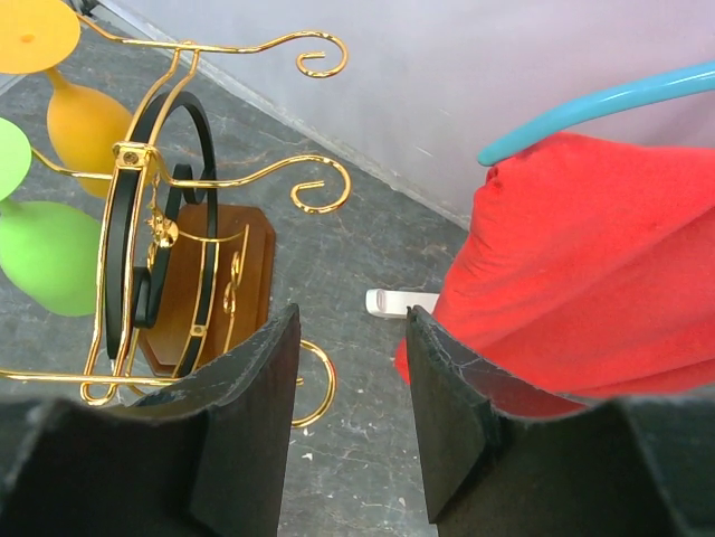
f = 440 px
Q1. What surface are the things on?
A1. a dark grey, stone-like surface

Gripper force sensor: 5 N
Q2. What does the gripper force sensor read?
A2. 5 N

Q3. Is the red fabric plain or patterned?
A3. plain

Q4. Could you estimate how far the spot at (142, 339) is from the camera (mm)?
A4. 480

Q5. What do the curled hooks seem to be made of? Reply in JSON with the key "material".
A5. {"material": "metal"}

